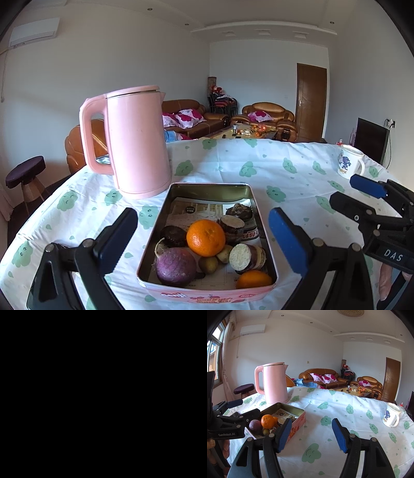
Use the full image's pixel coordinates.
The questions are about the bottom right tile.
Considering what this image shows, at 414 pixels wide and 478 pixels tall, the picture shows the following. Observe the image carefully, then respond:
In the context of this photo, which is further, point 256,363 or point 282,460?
point 256,363

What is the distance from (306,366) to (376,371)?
11.177 feet

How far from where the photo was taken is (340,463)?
141 millimetres

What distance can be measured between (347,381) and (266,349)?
3411 millimetres

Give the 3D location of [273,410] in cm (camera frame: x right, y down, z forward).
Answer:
(-17.2, 5.1, 32.5)

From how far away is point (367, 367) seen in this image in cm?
311.6

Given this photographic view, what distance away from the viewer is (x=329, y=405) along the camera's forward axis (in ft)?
1.369

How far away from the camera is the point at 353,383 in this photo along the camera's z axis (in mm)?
3115

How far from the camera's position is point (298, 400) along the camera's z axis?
0.471 m

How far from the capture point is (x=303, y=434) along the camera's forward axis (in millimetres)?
240

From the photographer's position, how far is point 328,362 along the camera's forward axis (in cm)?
349.7

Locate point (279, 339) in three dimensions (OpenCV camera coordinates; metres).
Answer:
(-1.035, -1.902, 1.854)

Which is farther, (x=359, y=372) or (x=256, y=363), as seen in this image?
(x=359, y=372)

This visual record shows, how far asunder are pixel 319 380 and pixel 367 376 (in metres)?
2.598

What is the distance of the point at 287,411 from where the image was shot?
1.149 ft

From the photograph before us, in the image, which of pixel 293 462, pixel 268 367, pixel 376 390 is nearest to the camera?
pixel 293 462

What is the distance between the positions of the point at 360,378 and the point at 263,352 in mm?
4137
